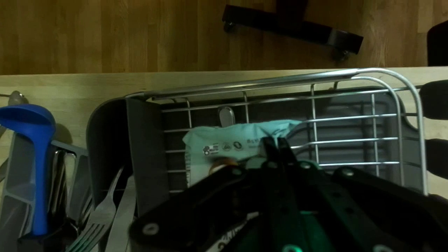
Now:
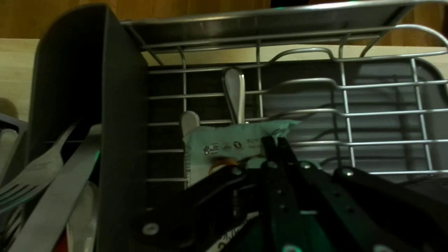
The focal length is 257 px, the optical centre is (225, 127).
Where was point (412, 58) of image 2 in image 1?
[372, 93]
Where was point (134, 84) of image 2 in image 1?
[152, 134]
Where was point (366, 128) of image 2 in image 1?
[334, 148]
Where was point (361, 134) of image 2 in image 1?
[329, 152]
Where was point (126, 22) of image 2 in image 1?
[140, 94]
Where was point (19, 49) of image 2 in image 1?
[61, 84]
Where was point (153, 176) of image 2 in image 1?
[174, 188]
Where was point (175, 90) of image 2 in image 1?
[183, 123]
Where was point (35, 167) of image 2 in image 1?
[100, 210]
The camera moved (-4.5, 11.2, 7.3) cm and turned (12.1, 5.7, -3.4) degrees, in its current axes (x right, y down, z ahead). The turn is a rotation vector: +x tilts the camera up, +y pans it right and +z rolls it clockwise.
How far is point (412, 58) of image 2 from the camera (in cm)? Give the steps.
In image 1: (372, 93)
Lens distortion: small
With the camera's turn undone = (372, 93) rotated by (-12.1, -5.7, 3.4) degrees = (340, 155)
Parallax in y = 155 − 58 = 97 px
Pixels from centre = 155 − 127 = 28 px
Depth = (focal length × move down − pixels from centre × move ahead) ÷ parallax = (257 × 11.2 − 28 × 7.3) ÷ 97 = (2878.4 − 204.4) ÷ 97 = 2674 ÷ 97 = 27.6 cm
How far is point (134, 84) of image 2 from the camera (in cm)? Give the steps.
In image 1: (152, 134)
Lens distortion: small
With the camera's turn undone = (152, 134) rotated by (-12.1, -5.7, 3.4) degrees = (119, 185)
Parallax in y = 185 − 84 = 101 px
Pixels from centre = 185 − 127 = 58 px
Depth = (focal length × move down − pixels from centre × move ahead) ÷ parallax = (257 × 11.2 − 58 × 7.3) ÷ 101 = (2878.4 − 423.4) ÷ 101 = 2455 ÷ 101 = 24.3 cm
